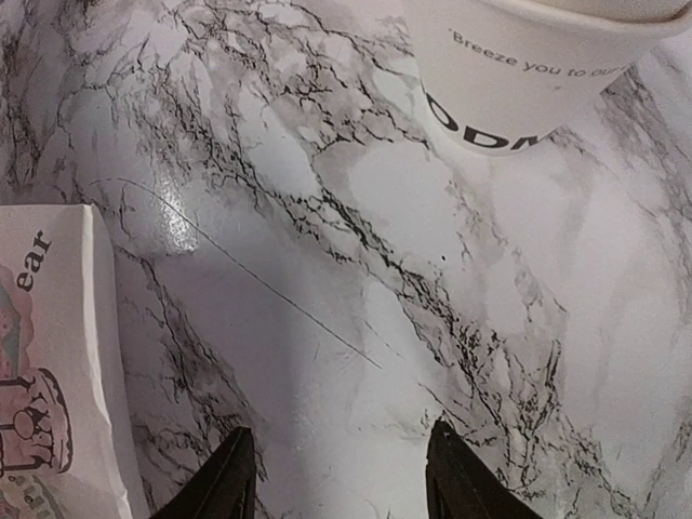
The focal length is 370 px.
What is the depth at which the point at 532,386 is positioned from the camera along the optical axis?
0.468ft

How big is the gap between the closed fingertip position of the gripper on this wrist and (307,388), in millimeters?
73

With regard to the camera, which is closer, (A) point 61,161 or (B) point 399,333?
(B) point 399,333

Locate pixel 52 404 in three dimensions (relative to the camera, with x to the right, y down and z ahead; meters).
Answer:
(-0.079, 0.041, 0.077)

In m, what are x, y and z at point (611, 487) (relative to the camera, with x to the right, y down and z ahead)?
(0.138, 0.115, 0.127)

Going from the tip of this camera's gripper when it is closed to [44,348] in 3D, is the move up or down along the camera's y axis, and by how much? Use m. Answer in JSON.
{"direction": "up", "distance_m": 0.027}

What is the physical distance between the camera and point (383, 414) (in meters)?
0.156

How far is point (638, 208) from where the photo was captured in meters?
0.136

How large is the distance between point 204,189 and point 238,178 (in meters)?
0.020

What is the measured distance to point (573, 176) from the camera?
0.476ft

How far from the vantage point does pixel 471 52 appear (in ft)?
0.249

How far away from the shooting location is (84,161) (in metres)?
0.210

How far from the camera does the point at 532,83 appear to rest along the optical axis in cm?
7.7

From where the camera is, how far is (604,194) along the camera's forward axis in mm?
141

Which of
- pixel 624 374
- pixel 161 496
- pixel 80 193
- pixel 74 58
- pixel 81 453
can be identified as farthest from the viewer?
pixel 74 58

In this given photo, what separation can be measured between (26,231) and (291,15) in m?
0.177

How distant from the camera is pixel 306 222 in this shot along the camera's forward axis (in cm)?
17.1

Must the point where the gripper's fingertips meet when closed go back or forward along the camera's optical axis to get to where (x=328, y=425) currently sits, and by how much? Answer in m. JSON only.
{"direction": "forward", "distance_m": 0.068}

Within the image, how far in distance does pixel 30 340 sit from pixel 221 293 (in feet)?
0.342

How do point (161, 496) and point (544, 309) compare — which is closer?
point (544, 309)

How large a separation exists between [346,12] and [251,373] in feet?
0.645

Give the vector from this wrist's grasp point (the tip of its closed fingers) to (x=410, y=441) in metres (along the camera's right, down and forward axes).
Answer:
(0.032, 0.032, 0.059)

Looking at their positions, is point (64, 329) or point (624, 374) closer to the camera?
point (64, 329)

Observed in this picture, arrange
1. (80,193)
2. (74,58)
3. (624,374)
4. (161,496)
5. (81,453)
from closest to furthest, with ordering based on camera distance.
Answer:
(81,453) < (624,374) < (161,496) < (80,193) < (74,58)

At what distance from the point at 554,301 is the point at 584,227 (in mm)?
36

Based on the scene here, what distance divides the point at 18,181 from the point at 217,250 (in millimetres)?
225

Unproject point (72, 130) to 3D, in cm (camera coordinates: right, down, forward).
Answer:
(-19.6, -9.4, 21.7)
